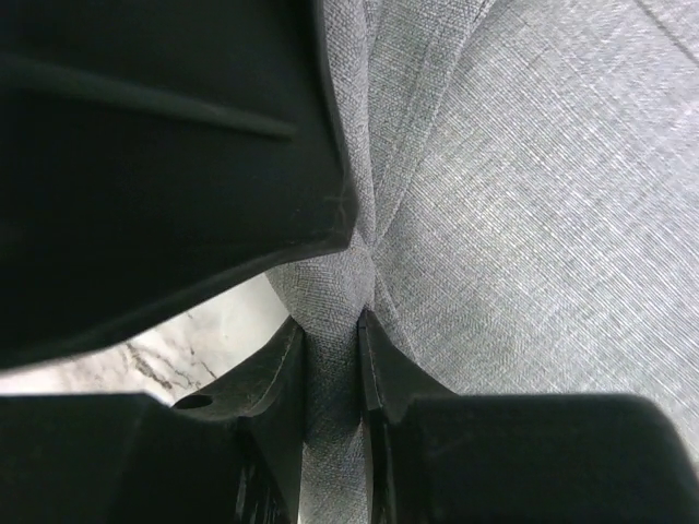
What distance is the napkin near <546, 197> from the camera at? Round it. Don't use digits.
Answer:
fourteen centimetres
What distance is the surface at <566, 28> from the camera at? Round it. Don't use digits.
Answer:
thirteen centimetres
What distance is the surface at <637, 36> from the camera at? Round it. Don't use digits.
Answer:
thirteen centimetres
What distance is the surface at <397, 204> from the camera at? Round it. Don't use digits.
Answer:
fourteen centimetres
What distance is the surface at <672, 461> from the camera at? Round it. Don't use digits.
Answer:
three centimetres
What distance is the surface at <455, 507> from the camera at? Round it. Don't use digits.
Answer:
three centimetres
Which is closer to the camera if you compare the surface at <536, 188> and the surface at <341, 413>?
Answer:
the surface at <341, 413>
